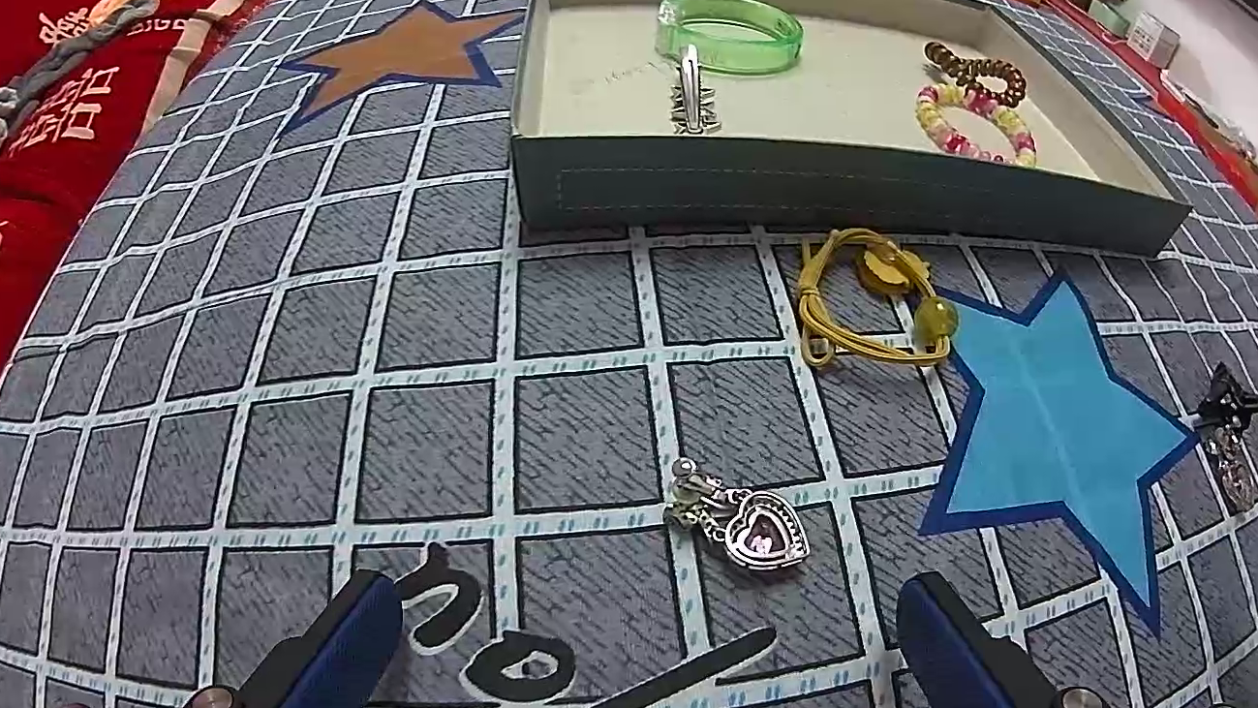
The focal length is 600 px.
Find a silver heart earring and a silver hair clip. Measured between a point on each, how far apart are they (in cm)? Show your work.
Silver heart earring: pixel (757, 530), depth ≈ 12.8 cm
Silver hair clip: pixel (692, 114), depth ≈ 20.2 cm
Offset across the image ≈ 13.5 cm
Depth offset = 20.2 - 12.8 = 7.4 cm
Distance = √(offset across the image² + depth offset²) = √(13.5² + 7.4²) = 15.4 cm
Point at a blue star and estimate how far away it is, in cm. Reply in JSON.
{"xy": [1054, 434], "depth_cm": 14.8}
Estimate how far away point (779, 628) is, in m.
0.119
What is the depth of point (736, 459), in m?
0.140
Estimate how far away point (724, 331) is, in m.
0.160
